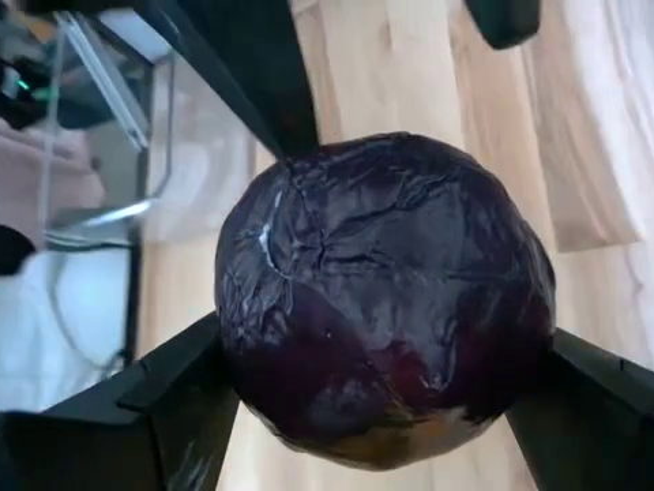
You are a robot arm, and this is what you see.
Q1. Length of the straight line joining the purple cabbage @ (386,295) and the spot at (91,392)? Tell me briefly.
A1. Around 4.5 centimetres, point to point.

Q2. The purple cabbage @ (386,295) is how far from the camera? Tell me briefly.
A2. The camera is 6.4 centimetres from the purple cabbage @ (386,295).

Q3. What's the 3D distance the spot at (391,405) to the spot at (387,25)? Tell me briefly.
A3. They're about 35.0 centimetres apart.

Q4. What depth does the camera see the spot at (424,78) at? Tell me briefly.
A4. Its depth is about 32.4 centimetres.

